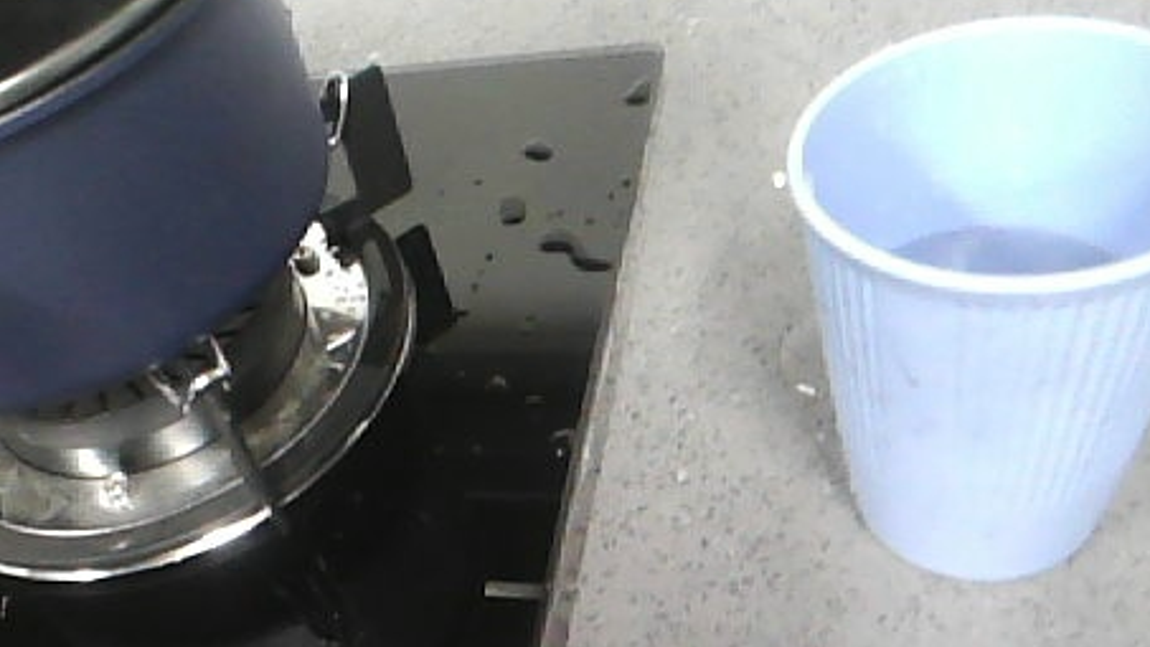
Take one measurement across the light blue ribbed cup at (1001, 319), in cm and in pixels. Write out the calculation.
True size ≈ 12.5 cm
Edge pixels: (1001, 21), (1001, 577)
Apparent size = 577 - 21 = 556 px
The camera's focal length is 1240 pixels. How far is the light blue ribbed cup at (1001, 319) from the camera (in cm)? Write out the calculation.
Distance = focal length * true size / apparent size = 1240 * 12.5 / 556 = 27.9 cm
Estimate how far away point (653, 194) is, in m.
0.434
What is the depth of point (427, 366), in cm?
39.3
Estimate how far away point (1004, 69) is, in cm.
27.0
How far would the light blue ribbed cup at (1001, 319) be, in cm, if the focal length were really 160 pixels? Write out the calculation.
Distance = focal length * true size / apparent size = 160 * 12.5 / 556 = 3.6 cm
